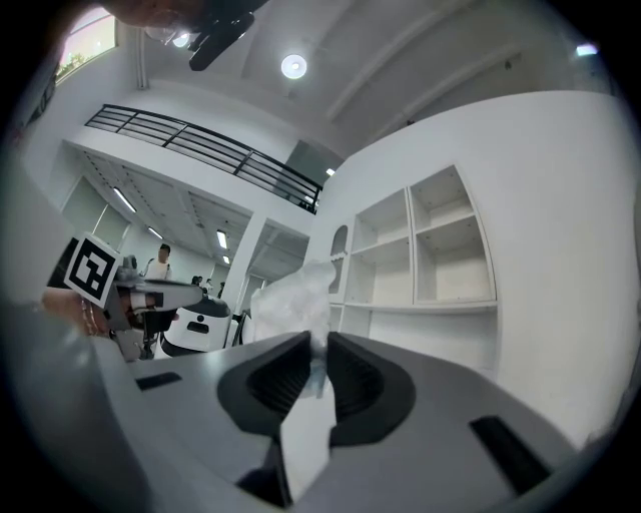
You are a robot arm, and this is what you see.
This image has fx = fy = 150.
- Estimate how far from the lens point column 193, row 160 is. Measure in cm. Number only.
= 165.7
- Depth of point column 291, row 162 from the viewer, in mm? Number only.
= 3991
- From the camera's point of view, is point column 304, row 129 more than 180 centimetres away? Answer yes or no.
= Yes
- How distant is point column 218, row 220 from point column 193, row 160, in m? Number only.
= 1.504
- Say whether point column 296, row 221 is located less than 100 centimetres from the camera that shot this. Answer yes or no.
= No
